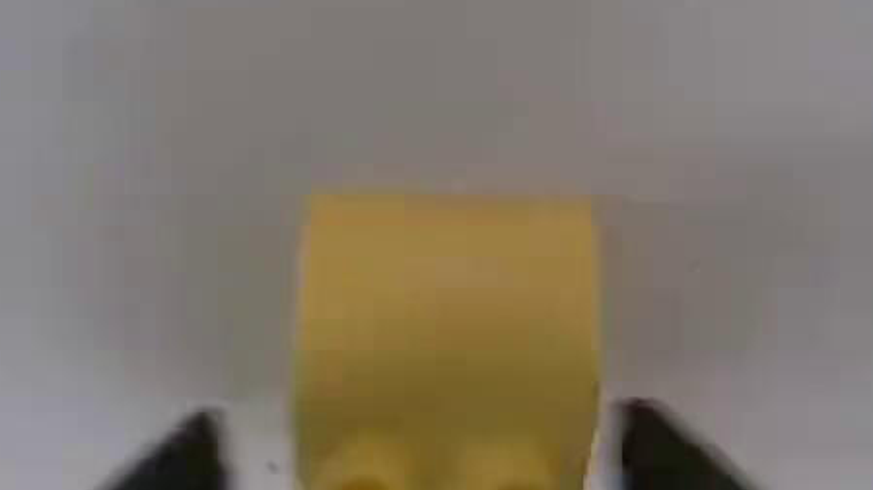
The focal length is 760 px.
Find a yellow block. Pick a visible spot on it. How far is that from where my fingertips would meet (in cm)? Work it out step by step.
Where the fingertips would meet: at (424, 446), depth ≈ 9.5 cm
Yellow block: at (444, 360), depth ≈ 7.4 cm
Ahead = object depth - fingertip depth = 7.4 - 9.5 = -2.1 cm
Right of the fingertips ≈ 0.2 cm
Down from the fingertips ≈ -1.6 cm
Distance = √(ahead² + right² + down²) = √((-2.1)² + 0.2² + (-1.6)²) = 2.6 cm
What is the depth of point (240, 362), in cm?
10.6
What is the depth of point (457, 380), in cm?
7.5
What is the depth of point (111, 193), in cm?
9.1
